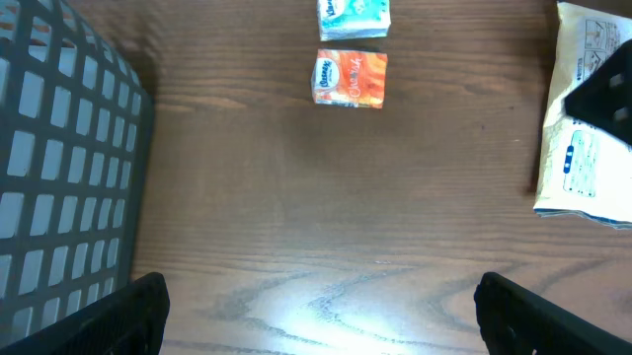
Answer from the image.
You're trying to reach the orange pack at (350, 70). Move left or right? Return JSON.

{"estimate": "right"}

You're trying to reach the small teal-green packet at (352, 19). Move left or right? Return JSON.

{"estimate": "right"}

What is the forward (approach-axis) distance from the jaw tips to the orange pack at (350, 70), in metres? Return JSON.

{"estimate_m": 0.273}

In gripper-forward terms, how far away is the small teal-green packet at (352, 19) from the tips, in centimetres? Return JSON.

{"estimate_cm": 30.1}

